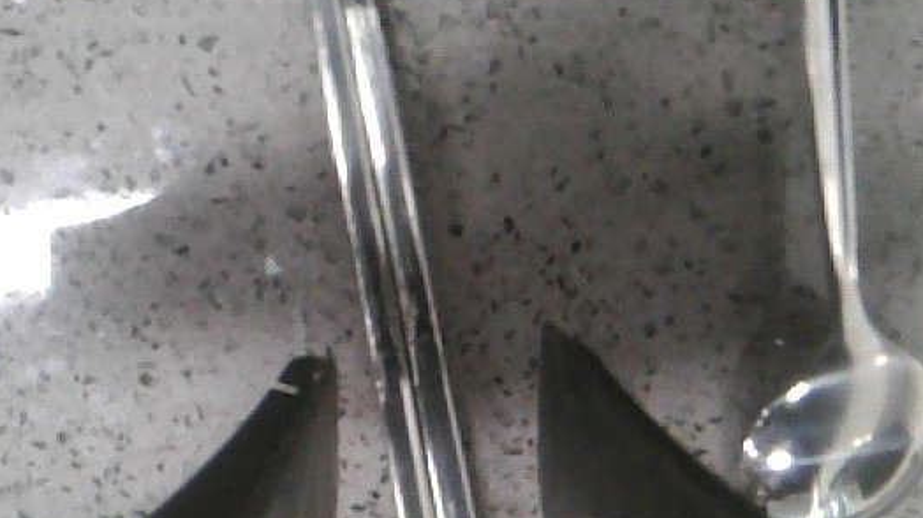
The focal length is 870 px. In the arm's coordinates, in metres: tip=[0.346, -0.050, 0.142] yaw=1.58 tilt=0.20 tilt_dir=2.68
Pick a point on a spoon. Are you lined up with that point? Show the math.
Spoon: pixel (839, 446)
Spot straight below the gripper: (431, 341)
Offset right in the picture ≈ 0.073 m
Offset up in the picture ≈ -0.024 m
Picture right, in the arm's axes = (cos(yaw), sin(yaw)) = (cos(1.58), sin(1.58)) = (-0.009, 1.000)
Picture up, in the arm's axes = (-sin(yaw), cos(yaw)) = (-1.000, -0.009)
Move = offset right × picture right + offset up × picture up = 0.073 × (-0.009, 1.000) + (-0.024) × (-1.000, -0.009) = (0.023, 0.073) m
Target = tip + move = (0.346, -0.050) + (0.023, 0.073) = (0.369, 0.023) m
Length of the move = √(0.023² + 0.073²) = 0.077 m
Lined up (within 0.02 m)? 0.077 ≥ 0.02, so no
